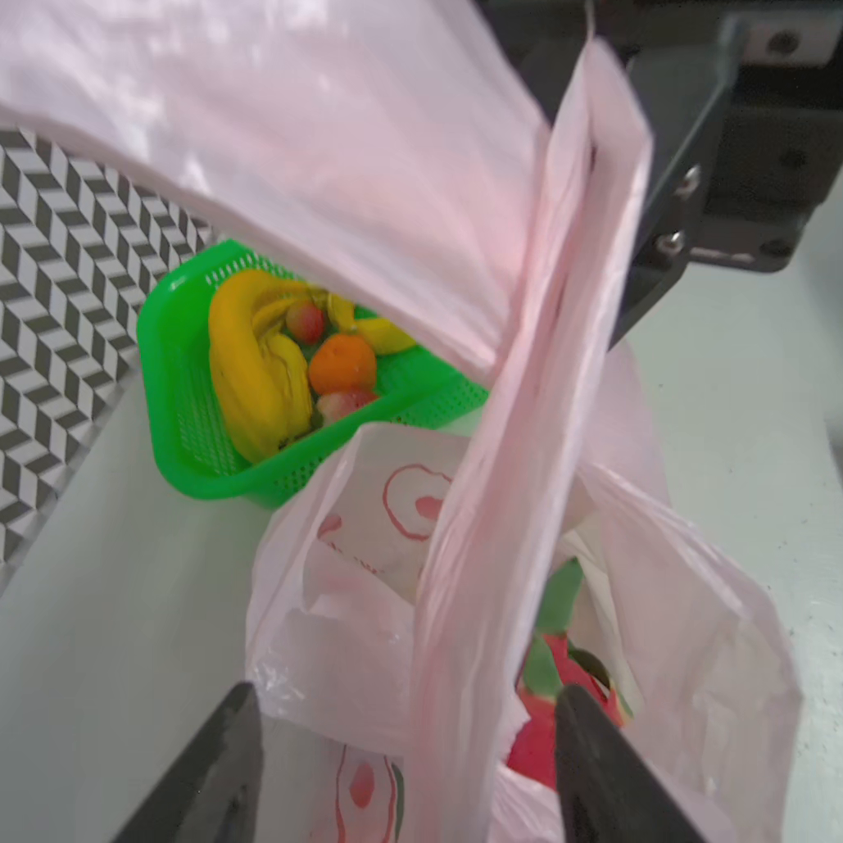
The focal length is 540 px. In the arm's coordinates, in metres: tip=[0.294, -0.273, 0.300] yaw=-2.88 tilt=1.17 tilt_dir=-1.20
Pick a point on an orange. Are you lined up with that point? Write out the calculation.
Orange: at (342, 362)
Where the gripper would land if it went straight down: (524, 834)
Error right in the image ~ -0.101 m
Error up in the image ~ 0.303 m
Image right, in the arm's axes = (cos(yaw), sin(yaw)) = (cos(-2.88), sin(-2.88)) = (-0.966, -0.259)
Image up, in the arm's axes = (-sin(yaw), cos(yaw)) = (0.259, -0.966)
Move = error right * image right + error up * image up = -0.101 * (-0.966, -0.259) + 0.303 * (0.259, -0.966) = (0.176, -0.267) m
Goal = tip + move = (0.294, -0.273) + (0.176, -0.267) = (0.470, -0.540) m
Length of the move = sqrt(0.176**2 + (-0.267)**2) = 0.320 m
Lined up (within 0.02 m)? 0.320 >= 0.02, so no
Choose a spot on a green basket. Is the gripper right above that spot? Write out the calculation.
Green basket: at (180, 405)
Where the gripper would land if it went straight down: (524, 834)
Error right in the image ~ -0.225 m
Error up in the image ~ 0.257 m
Image right, in the arm's axes = (cos(yaw), sin(yaw)) = (cos(-2.88), sin(-2.88)) = (-0.966, -0.259)
Image up, in the arm's axes = (-sin(yaw), cos(yaw)) = (0.259, -0.966)
Move = error right * image right + error up * image up = -0.225 * (-0.966, -0.259) + 0.257 * (0.259, -0.966) = (0.284, -0.190) m
Goal = tip + move = (0.294, -0.273) + (0.284, -0.190) = (0.578, -0.463) m
Length of the move = sqrt(0.284**2 + (-0.190)**2) = 0.342 m
Lined up (within 0.02 m)? 0.342 >= 0.02, so no
